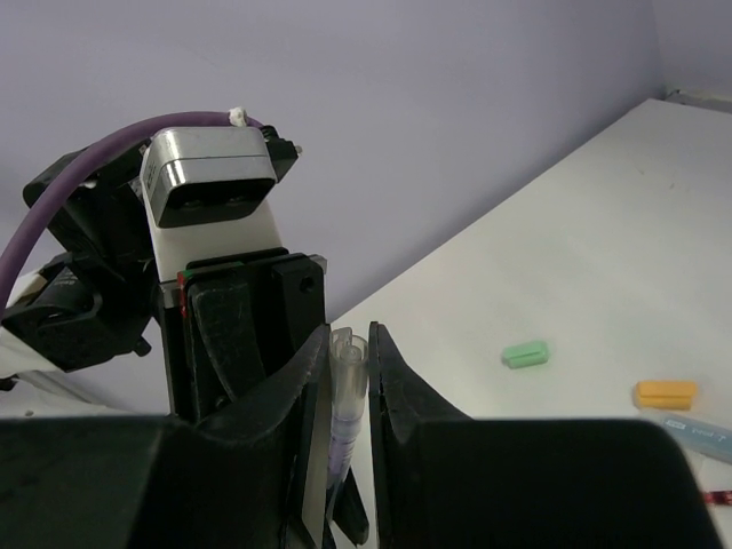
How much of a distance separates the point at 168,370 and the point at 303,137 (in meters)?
0.47

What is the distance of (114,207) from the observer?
225 mm

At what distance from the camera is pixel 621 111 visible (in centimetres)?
72.2

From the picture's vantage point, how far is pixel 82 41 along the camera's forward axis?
494mm

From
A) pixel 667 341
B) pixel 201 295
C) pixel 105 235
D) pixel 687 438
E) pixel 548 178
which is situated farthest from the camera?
pixel 548 178

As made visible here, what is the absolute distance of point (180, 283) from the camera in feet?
0.61

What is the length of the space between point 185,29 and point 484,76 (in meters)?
0.40

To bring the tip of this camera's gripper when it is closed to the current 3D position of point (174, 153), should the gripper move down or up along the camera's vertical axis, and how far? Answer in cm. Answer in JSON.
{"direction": "up", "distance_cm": 6.3}

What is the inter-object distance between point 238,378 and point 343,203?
0.52 m

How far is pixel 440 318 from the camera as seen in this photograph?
0.60 meters

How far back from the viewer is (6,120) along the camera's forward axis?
1.660 feet

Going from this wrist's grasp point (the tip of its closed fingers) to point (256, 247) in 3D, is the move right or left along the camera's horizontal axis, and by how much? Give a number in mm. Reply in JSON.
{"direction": "left", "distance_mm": 47}

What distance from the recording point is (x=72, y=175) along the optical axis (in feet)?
0.62

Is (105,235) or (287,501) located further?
(105,235)

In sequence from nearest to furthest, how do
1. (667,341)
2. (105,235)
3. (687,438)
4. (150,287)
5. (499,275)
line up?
(105,235) → (150,287) → (687,438) → (667,341) → (499,275)

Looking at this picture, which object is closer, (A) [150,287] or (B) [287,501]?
(B) [287,501]

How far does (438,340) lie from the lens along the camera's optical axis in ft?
1.91

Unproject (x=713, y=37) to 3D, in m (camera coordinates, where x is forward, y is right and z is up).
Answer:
(0.592, 0.456, 0.318)

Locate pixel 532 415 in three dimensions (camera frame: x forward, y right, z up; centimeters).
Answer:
(44.4, 16.2, -13.6)

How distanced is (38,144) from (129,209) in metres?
0.42

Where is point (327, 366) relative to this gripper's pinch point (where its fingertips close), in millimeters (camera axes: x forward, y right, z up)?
(-35, -5, -3)

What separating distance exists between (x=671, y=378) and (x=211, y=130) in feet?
1.41

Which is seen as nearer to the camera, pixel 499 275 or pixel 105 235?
pixel 105 235

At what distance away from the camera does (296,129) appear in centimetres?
61.0

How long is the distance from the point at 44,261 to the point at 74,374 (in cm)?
22.6

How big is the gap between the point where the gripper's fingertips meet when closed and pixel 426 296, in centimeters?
50.9

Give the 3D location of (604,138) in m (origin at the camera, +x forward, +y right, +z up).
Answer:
(0.687, 0.362, 0.213)
